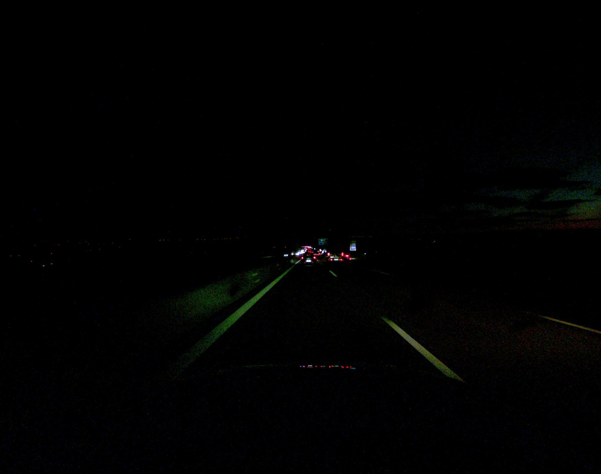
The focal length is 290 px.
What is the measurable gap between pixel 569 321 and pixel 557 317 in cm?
39

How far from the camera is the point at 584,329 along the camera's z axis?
17.2 feet

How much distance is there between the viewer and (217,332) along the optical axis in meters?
5.64

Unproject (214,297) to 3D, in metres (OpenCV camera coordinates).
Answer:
(-2.34, 1.63, 7.90)

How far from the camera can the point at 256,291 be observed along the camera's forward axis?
11.6 m

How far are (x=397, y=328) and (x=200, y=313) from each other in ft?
14.0

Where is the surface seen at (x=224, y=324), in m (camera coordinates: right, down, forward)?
(-1.61, 1.86, 6.18)

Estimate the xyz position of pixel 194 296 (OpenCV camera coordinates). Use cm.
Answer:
(-238, 133, 658)

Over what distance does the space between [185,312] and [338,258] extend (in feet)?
105

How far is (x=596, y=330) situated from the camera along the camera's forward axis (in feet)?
16.9

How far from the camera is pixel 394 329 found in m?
5.72

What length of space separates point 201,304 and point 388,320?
434 centimetres

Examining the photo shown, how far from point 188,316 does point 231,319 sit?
98cm

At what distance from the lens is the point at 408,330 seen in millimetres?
5510

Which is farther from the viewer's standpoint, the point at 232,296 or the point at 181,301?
the point at 232,296

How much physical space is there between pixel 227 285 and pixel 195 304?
2.69 metres

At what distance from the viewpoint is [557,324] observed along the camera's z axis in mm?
5633

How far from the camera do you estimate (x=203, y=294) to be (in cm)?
731

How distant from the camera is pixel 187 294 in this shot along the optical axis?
6366 millimetres
